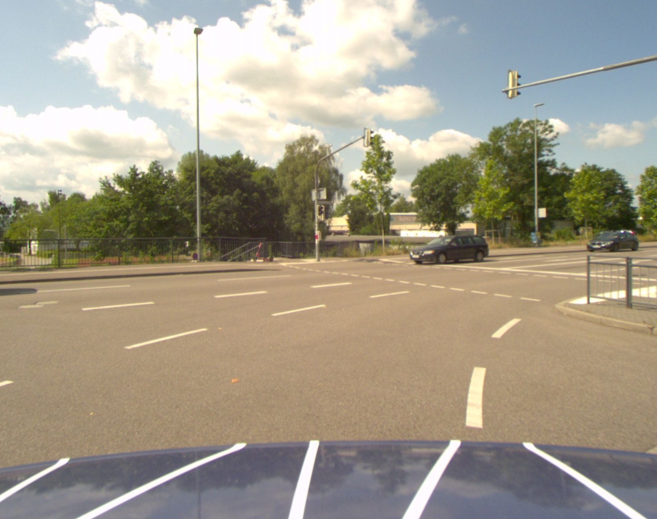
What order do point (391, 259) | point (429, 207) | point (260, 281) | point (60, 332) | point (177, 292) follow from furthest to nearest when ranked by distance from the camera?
point (429, 207) → point (391, 259) → point (260, 281) → point (177, 292) → point (60, 332)

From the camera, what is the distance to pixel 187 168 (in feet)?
160

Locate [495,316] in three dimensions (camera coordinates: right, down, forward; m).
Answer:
(3.31, 1.11, 8.50)

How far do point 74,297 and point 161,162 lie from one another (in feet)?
133

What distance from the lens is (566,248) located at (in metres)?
33.8

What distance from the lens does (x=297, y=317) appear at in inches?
343

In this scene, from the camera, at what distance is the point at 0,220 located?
18.0 metres

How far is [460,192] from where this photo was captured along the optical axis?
59610 mm

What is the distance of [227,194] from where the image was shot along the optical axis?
51.4 metres

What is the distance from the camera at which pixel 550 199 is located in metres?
53.8

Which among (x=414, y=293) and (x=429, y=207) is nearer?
(x=414, y=293)

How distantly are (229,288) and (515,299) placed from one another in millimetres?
8367

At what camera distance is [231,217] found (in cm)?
5070

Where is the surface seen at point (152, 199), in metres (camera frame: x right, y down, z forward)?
(-18.52, -6.37, 42.98)

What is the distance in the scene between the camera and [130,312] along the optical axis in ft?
30.3

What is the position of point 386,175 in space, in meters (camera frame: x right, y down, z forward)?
(3.94, -5.79, 28.27)

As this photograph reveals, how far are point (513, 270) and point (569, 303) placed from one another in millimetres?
8586

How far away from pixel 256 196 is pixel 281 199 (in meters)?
3.57

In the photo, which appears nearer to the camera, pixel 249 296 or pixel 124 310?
pixel 124 310

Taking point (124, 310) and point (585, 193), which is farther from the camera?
point (585, 193)

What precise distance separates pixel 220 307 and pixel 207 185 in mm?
42038

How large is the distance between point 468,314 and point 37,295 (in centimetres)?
1209

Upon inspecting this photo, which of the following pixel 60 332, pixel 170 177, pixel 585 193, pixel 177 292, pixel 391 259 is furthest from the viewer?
pixel 170 177
